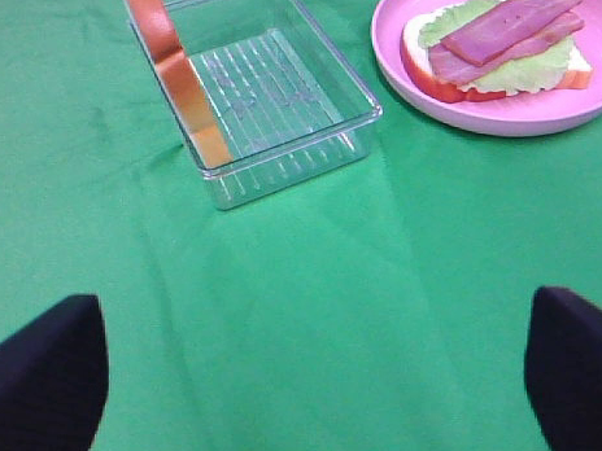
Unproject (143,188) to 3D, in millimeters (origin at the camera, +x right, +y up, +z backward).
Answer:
(-113, 27, -463)

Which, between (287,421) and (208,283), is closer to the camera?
(287,421)

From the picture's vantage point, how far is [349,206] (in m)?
0.445

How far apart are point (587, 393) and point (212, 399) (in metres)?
0.296

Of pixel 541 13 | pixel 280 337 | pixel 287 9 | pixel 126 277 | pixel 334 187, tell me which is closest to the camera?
pixel 280 337

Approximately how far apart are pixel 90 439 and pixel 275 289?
0.293 metres

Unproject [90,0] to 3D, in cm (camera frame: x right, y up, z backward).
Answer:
(-20.1, 21.4, -60.1)

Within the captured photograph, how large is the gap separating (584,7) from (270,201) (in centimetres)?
32.5

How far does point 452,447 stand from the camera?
13.83 inches

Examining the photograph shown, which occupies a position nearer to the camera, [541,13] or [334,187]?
[334,187]

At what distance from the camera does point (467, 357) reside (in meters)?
0.379

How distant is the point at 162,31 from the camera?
0.373 meters

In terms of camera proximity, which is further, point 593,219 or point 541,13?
point 541,13

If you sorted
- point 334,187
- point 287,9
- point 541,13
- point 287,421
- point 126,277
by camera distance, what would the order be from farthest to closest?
point 287,9
point 541,13
point 334,187
point 126,277
point 287,421

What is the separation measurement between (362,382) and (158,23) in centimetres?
23.9

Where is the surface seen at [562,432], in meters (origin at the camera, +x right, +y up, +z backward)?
(0.043, -0.034, -0.110)

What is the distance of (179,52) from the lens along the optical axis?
383 mm

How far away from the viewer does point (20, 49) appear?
0.562 m

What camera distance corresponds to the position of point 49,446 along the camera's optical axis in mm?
102

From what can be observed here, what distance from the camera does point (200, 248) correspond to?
1.415 feet

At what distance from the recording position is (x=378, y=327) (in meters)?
0.392

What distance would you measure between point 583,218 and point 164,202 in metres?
0.288

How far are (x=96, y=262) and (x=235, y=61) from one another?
0.702ft
